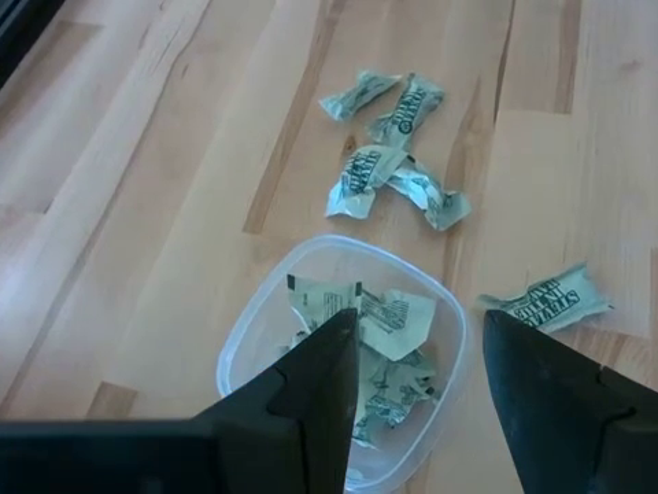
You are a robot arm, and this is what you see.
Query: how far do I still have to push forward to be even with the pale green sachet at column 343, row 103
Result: approx. 18.6 cm
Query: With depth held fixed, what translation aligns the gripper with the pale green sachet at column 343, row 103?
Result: 3.4 cm left; 4.7 cm up
